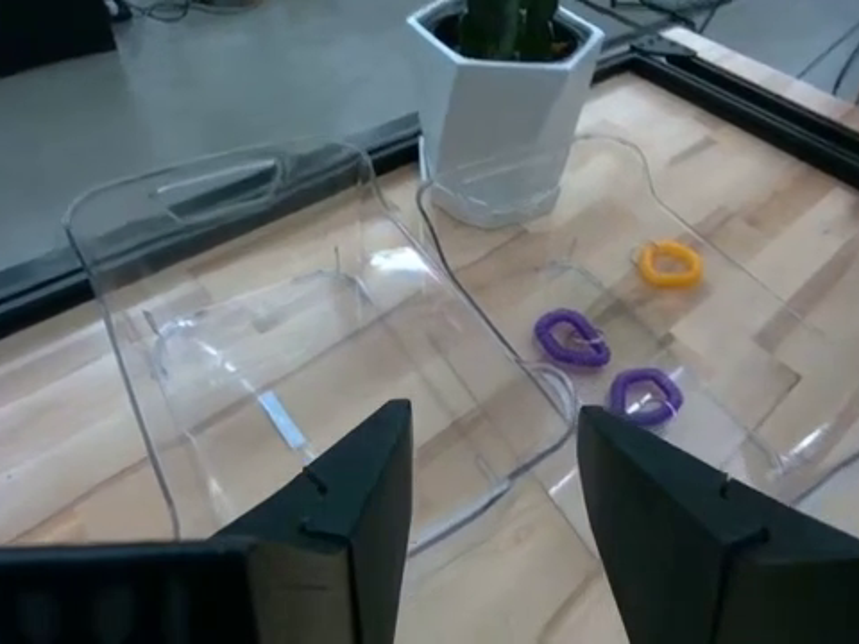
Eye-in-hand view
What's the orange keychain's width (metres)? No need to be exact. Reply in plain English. It's about 0.05 m across.
